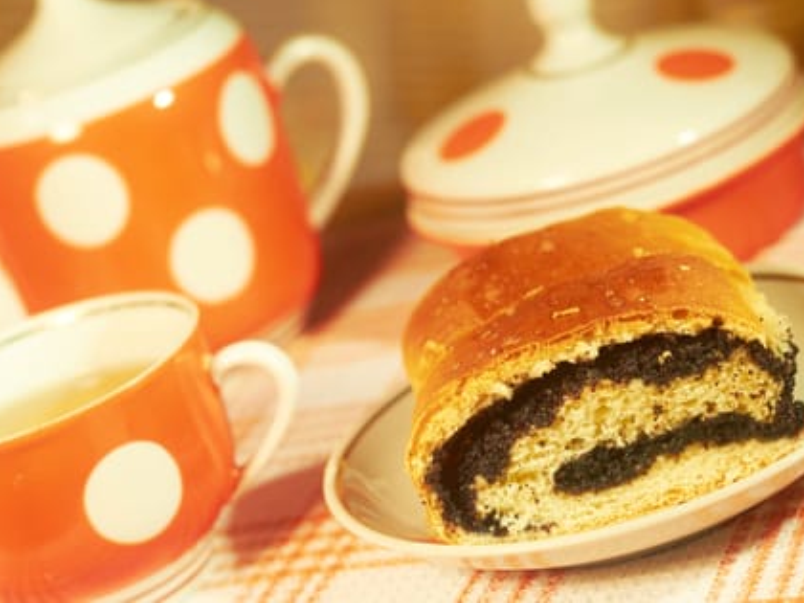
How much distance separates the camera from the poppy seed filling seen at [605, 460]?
Somewhere near 47.4 centimeters.
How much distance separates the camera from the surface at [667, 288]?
Somewhere near 46.6 centimeters.
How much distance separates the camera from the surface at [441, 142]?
Somewhere near 62.6 centimeters.
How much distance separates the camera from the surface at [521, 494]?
Somewhere near 47.3 centimeters.
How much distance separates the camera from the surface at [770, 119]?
Somewhere near 58.6 centimeters.
